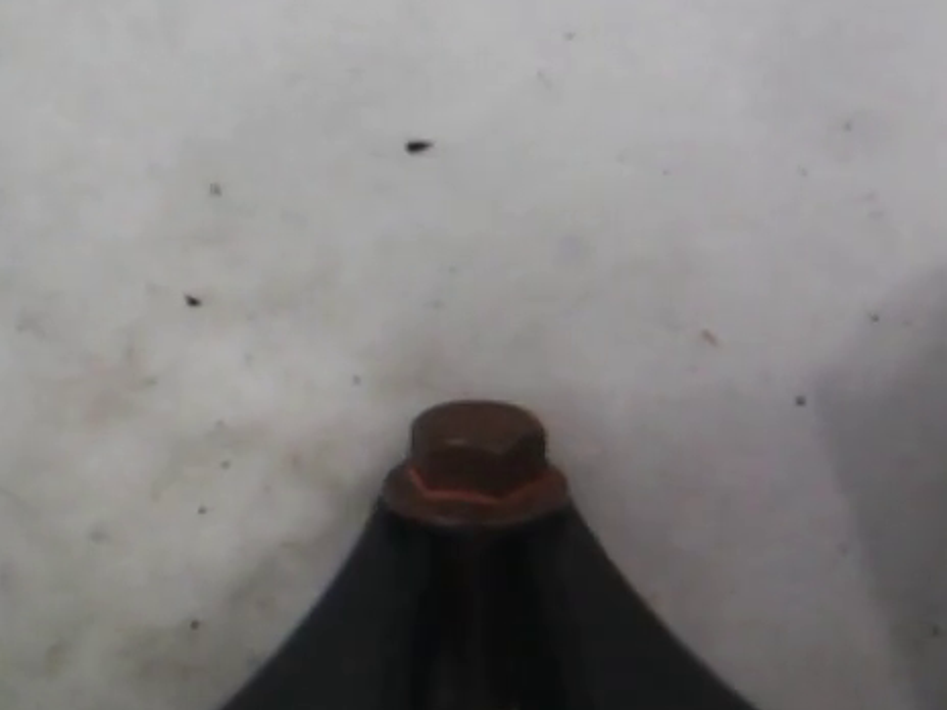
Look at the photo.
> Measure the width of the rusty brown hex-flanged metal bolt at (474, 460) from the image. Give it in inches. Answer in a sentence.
The rusty brown hex-flanged metal bolt at (474, 460) is approximately 0.7 inches in width.
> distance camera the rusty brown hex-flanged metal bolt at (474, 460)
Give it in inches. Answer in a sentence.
Along the camera's viewing axis, the rusty brown hex-flanged metal bolt at (474, 460) is 4.1 inches out.
